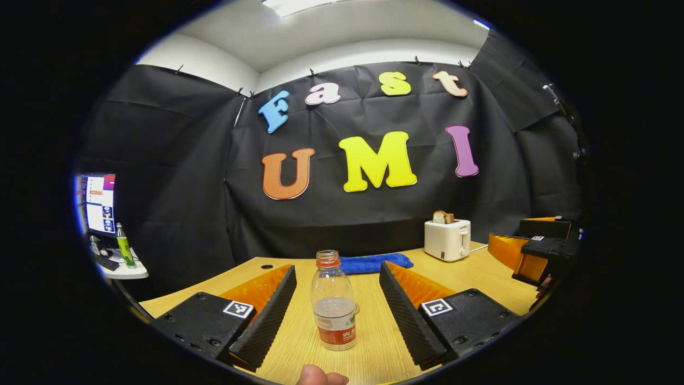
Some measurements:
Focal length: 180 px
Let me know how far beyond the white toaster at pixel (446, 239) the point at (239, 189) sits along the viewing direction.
It's 0.338 m farther away.
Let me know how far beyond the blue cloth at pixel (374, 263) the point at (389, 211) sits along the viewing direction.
It's 0.188 m farther away.
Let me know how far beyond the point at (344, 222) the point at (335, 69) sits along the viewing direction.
It's 0.184 m farther away.
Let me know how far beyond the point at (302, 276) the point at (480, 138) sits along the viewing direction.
It's 0.116 m farther away.
